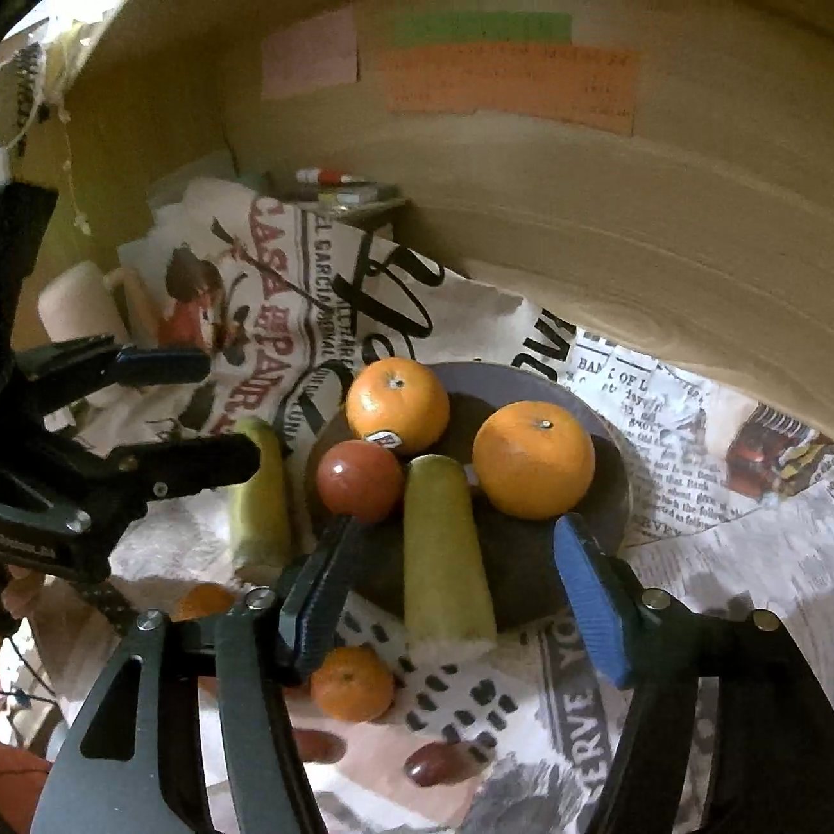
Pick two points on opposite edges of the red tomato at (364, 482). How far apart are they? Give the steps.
Physical size ≈ 4.6 cm
Endpoints: (317, 467), (402, 494)
Apparent size = sqrt((402 - 317)^2 + (494 - 467)^2) = 89 px
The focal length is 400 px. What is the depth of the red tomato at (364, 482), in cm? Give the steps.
Distance from the camera = focal length * physical size / apparent size = 400 * 4.6 / 89 = 20.7 cm
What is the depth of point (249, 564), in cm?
16.9
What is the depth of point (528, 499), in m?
0.196
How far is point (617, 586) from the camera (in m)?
0.080
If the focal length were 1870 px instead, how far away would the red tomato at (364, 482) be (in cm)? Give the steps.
Distance from the camera = focal length * physical size / apparent size = 1870 * 4.6 / 89 = 96.7 cm
